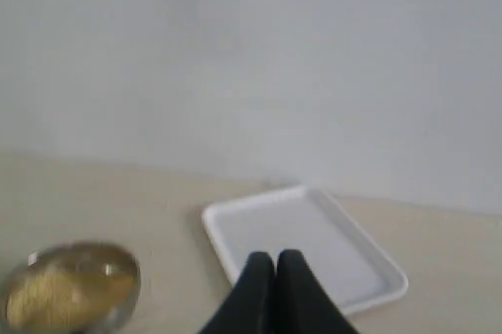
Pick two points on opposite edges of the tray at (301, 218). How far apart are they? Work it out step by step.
True size ≈ 27.7 cm
Edge pixels: (202, 216), (404, 272)
Size in the image = √((404 − 202)² + (272 − 216)²) = 210 px
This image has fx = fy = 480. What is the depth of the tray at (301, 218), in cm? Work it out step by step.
Depth = focal length × true size ÷ size in the image = 480 × 27.7 ÷ 210 = 63.3 cm
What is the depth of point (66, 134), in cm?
79.5
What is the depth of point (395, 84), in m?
0.633
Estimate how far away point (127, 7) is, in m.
0.651
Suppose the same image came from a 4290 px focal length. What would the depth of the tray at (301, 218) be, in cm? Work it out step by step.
Depth = focal length × true size ÷ size in the image = 4290 × 27.7 ÷ 210 = 565.9 cm
